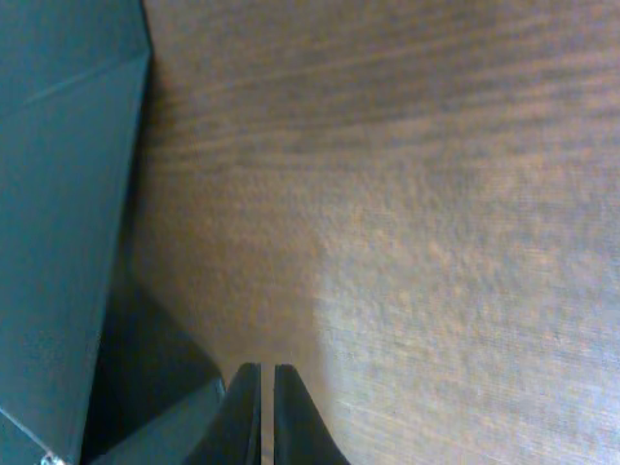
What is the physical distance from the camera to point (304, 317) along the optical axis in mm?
180

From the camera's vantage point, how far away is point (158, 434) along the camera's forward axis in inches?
7.44

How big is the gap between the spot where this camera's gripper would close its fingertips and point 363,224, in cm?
7.4

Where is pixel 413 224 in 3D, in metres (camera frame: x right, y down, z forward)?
(0.034, -0.003, 0.142)

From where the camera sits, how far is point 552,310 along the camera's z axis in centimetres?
12.6

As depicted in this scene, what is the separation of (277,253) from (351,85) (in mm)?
75

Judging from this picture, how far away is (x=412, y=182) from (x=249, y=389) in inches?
3.45

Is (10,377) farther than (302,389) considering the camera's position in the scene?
Yes

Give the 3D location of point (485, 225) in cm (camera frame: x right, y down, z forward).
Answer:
(5.2, -0.2, 13.0)

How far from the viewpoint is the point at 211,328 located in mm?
219

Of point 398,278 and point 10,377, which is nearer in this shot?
point 398,278

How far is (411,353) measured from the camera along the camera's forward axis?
0.511ft

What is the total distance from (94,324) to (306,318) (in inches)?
3.50

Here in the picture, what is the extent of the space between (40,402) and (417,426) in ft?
0.539

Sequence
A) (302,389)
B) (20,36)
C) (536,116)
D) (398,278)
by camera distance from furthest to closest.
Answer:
(20,36) → (398,278) → (536,116) → (302,389)

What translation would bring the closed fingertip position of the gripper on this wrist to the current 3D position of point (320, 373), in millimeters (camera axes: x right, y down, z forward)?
(14, 27, 89)

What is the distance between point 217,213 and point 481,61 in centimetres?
12.2

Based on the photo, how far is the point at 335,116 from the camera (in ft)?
0.481

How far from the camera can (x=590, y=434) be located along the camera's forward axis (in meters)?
0.130

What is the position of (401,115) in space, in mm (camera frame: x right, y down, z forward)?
(28, -37, 134)

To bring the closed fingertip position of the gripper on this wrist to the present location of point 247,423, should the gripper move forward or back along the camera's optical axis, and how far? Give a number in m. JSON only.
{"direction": "back", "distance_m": 0.029}

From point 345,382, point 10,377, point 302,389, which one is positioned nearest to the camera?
point 302,389

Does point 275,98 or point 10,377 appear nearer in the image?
point 275,98

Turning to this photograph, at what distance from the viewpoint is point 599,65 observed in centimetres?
10.6

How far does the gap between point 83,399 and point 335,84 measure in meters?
0.156

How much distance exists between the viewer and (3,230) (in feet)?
0.798

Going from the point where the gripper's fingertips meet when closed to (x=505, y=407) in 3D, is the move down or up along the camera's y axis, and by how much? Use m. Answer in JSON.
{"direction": "down", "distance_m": 0.022}
